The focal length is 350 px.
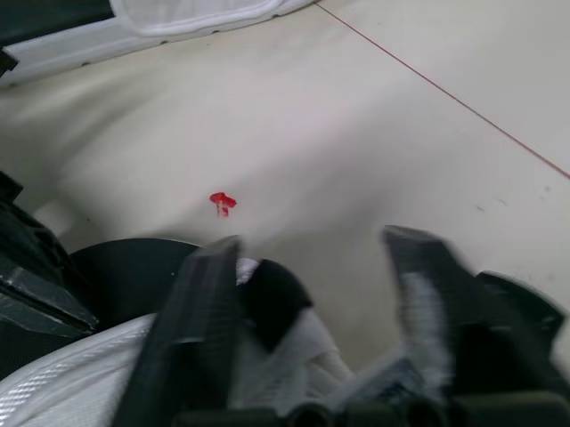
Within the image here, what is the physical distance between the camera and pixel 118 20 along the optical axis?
0.201 metres

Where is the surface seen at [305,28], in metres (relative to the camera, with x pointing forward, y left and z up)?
(0.231, -0.012, 0.126)

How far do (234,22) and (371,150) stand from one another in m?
0.122

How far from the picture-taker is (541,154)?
0.609 feet

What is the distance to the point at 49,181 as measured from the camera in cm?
17.7

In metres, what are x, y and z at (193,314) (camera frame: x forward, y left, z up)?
(0.067, 0.018, -0.019)

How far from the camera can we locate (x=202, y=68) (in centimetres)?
21.4

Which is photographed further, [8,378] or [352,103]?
[352,103]

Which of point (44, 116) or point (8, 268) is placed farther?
point (44, 116)

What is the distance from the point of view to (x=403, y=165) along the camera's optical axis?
0.181 m

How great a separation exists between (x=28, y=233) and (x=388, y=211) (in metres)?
0.148

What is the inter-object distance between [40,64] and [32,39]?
1.5 cm

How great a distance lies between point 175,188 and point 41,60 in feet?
0.407

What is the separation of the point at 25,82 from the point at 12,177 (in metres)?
0.070

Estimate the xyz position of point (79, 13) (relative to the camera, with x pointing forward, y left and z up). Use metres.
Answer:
(0.193, 0.118, 0.114)

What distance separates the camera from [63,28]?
0.642 ft

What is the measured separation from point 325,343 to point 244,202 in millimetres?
84

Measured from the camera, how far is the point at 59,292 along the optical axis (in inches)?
4.48

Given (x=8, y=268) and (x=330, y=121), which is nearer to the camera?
(x=8, y=268)

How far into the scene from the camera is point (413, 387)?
0.077m

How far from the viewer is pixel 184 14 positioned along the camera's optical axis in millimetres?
205
